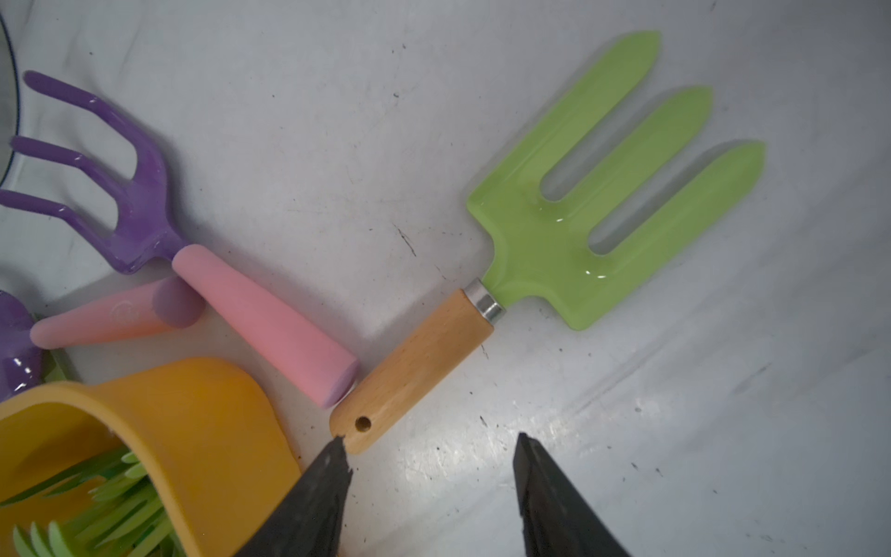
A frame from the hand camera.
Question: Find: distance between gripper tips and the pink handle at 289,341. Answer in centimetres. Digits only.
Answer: 8.3

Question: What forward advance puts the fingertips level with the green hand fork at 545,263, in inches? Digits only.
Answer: 2.1

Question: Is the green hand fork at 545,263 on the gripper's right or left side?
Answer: right

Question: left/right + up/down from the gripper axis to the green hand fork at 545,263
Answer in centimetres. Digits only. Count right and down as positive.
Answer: (4.4, -3.7)

